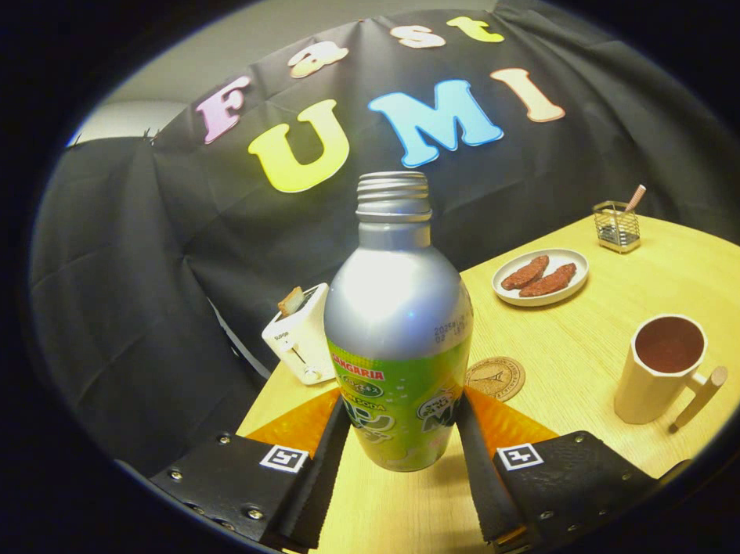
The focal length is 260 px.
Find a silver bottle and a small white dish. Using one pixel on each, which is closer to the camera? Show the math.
Silver bottle: at (398, 314), depth ~ 8.3 cm
Small white dish: at (561, 256), depth ~ 49.0 cm
Depths: 8.3 < 49.0
Answer: silver bottle
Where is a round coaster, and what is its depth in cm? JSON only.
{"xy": [495, 375], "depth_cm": 31.5}
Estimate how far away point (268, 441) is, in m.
0.076
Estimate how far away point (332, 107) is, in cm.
56.4
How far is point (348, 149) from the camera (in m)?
0.620
